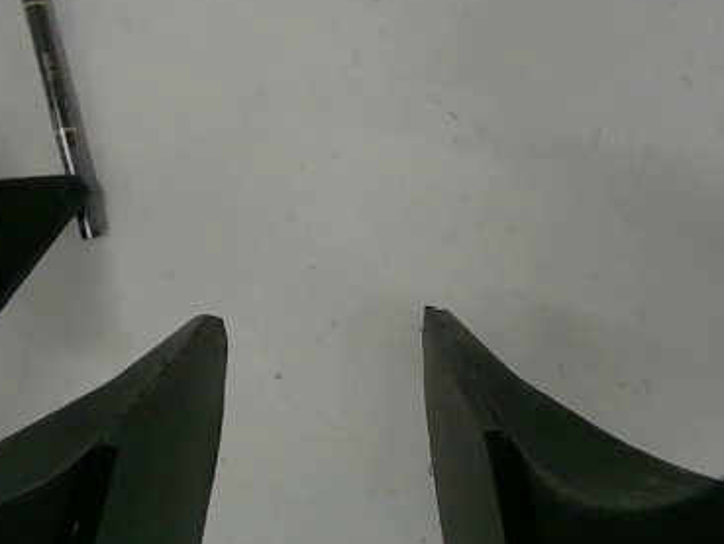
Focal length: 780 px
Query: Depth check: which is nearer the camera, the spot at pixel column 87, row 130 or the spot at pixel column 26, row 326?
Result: the spot at pixel column 87, row 130
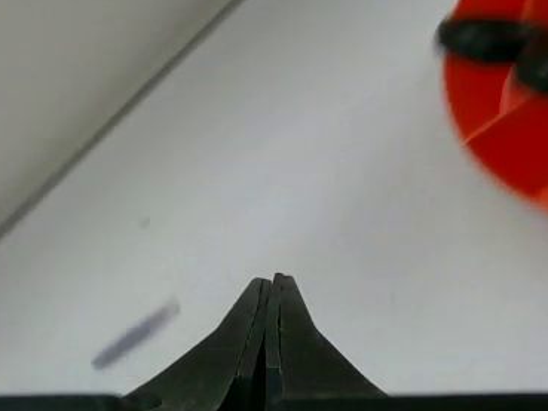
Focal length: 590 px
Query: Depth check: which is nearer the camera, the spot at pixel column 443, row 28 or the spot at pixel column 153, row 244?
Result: the spot at pixel column 443, row 28
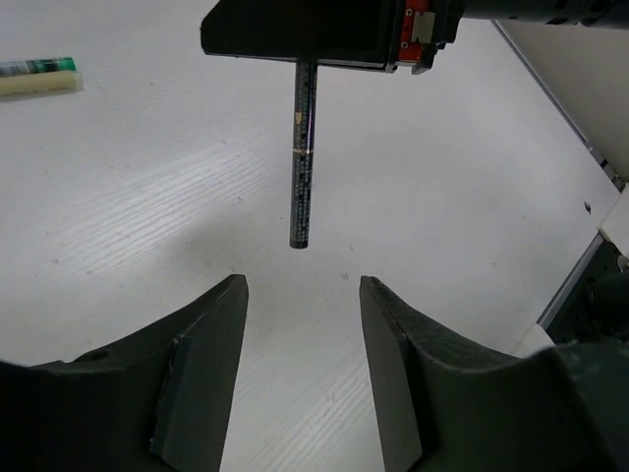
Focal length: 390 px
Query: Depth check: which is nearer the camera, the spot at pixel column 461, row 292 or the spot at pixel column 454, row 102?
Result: the spot at pixel column 461, row 292
